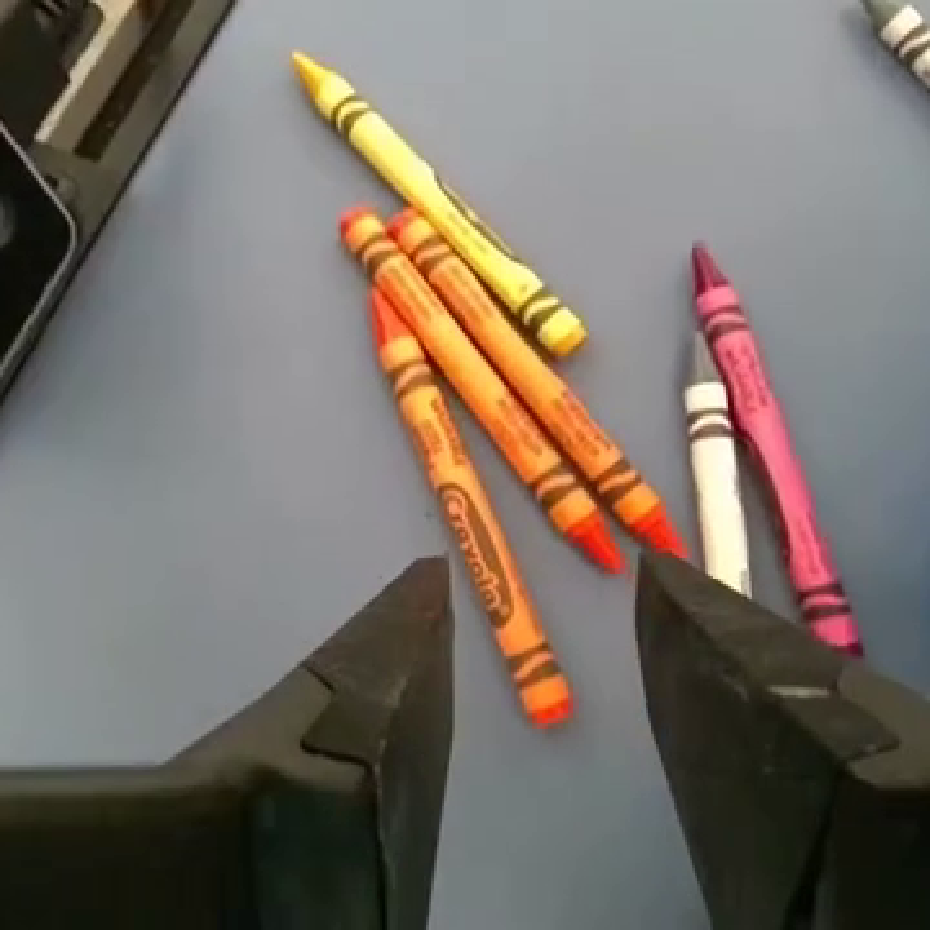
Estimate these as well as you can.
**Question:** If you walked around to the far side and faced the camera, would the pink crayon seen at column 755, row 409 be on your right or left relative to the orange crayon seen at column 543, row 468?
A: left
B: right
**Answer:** A: left

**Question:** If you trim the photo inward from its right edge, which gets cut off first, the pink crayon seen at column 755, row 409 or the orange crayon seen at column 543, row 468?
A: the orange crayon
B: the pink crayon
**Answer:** B: the pink crayon

